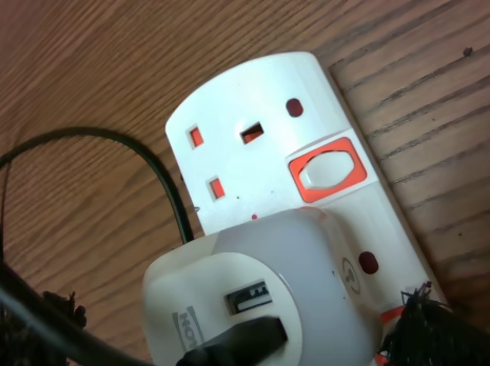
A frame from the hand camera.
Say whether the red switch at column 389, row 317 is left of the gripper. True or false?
false
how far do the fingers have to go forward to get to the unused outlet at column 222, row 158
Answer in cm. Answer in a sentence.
The approach-axis offset between the TCP and the unused outlet at column 222, row 158 is 4.7 cm.
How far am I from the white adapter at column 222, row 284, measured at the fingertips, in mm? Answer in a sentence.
The Euclidean distance from the gripper fingertips to the white adapter at column 222, row 284 is 13 mm.
